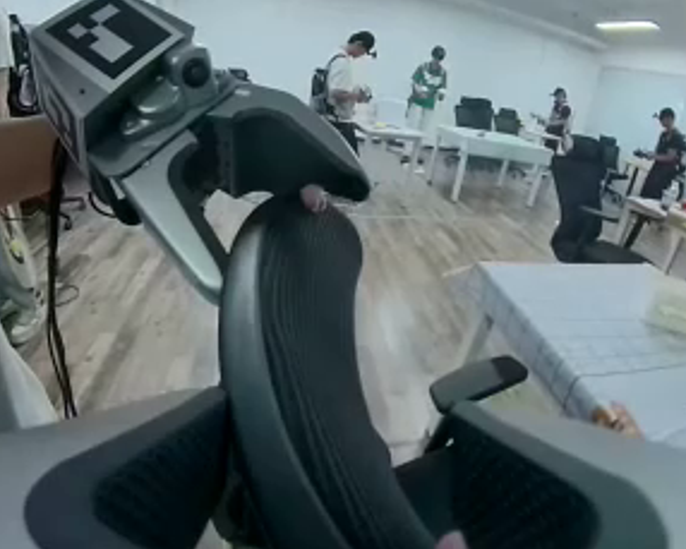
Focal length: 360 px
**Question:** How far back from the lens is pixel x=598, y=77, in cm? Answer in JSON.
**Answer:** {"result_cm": 538.0}

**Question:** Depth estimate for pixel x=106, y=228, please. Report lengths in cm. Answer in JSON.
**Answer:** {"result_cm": 236.9}

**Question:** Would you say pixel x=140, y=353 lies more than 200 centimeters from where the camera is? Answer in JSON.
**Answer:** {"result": false}

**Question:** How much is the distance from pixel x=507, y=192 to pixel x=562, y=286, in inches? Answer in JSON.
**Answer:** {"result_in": 159.8}

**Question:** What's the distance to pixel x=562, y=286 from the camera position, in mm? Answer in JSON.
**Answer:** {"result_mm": 948}

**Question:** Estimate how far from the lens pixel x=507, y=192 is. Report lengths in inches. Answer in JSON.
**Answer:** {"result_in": 177.9}

